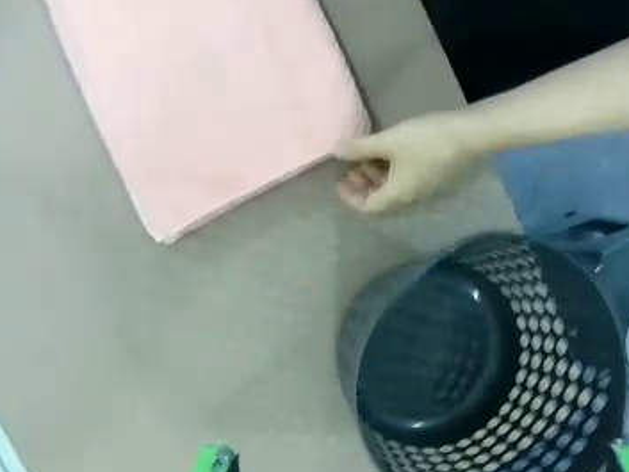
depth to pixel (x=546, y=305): 58.3 centimetres
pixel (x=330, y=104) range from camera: 66.8 centimetres
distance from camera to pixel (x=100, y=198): 62.6 centimetres
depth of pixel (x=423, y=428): 66.9 centimetres
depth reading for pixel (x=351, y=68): 67.6 centimetres
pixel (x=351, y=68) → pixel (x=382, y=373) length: 32.5 centimetres
